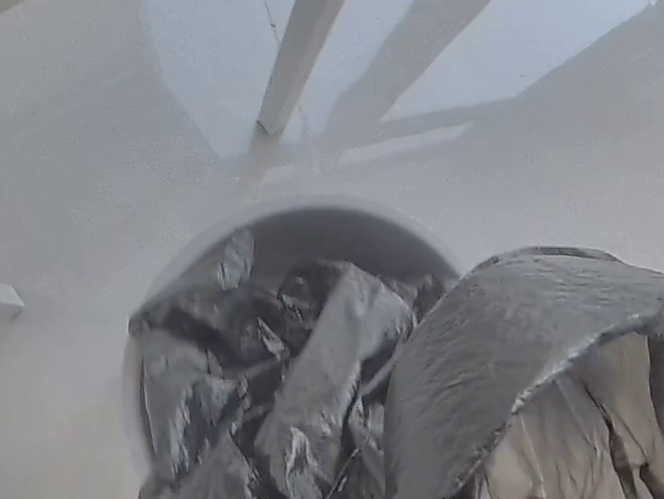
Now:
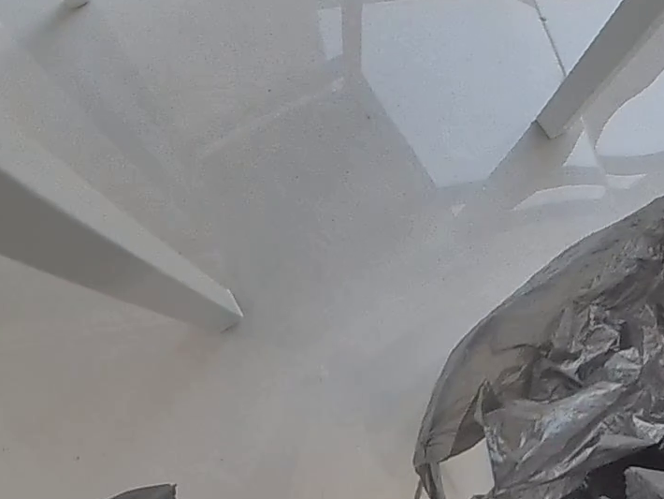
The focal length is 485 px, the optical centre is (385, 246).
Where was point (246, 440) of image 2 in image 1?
[43, 404]
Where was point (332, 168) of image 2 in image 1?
[88, 176]
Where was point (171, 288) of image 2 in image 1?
out of view
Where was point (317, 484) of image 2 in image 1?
[101, 432]
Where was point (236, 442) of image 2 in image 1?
[35, 406]
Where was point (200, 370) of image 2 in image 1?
[0, 353]
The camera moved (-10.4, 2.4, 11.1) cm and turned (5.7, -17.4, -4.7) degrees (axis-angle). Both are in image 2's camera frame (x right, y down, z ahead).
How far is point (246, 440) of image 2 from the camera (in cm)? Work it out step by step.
Same point in image 1: (43, 404)
Lens distortion: too large to triangulate
Depth by eye ~ 34.2 cm
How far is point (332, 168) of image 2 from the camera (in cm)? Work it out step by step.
Same point in image 1: (88, 176)
Lens distortion: too large to triangulate
Depth by eye ~ 39.9 cm
